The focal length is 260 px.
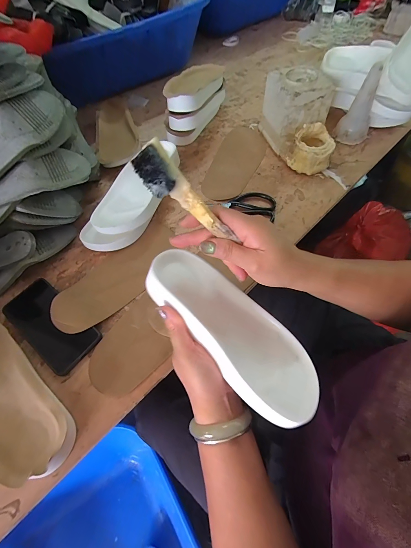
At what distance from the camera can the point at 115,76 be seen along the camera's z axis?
2.330 feet

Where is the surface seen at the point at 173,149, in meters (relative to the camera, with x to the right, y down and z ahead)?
(-0.065, -0.255, 0.527)

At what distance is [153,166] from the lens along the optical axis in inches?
7.99

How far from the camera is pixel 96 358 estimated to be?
37.5 cm

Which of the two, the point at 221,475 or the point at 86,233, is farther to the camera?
the point at 86,233

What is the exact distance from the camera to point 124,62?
0.691 meters

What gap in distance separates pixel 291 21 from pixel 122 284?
1.166 metres

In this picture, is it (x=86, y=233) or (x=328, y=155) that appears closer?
(x=86, y=233)

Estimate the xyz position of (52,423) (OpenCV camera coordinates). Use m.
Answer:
(-0.182, 0.178, 0.306)

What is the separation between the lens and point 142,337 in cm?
38.5

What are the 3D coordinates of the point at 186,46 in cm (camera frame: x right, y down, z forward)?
(-5.3, -64.7, 73.0)

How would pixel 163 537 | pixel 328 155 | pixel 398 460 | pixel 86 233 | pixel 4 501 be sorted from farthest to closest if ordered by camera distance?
pixel 163 537 > pixel 328 155 > pixel 86 233 > pixel 4 501 > pixel 398 460

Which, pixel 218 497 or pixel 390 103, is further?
pixel 390 103

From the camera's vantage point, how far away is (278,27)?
0.934 m

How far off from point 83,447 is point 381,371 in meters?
0.347

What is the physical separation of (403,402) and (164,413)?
393 millimetres

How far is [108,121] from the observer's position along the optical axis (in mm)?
650

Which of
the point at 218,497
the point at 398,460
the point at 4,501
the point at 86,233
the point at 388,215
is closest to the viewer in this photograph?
the point at 398,460

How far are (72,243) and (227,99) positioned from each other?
22.94 inches

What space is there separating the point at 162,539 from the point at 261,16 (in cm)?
172.1

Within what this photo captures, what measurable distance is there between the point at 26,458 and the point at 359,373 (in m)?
0.384

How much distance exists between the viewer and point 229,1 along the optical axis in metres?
0.911

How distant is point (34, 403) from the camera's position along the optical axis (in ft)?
1.043
